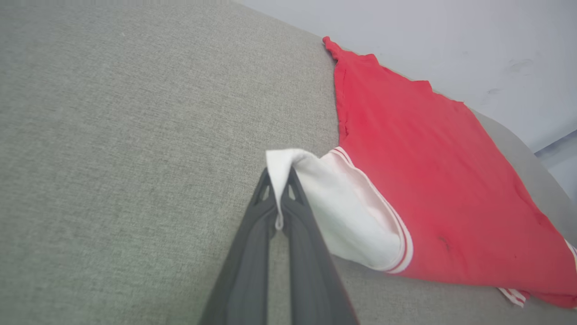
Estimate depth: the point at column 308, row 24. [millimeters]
599 mm.
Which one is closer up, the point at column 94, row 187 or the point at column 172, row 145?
The point at column 94, row 187.
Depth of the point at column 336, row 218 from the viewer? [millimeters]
112 mm.
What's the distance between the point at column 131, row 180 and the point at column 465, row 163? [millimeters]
399 mm.
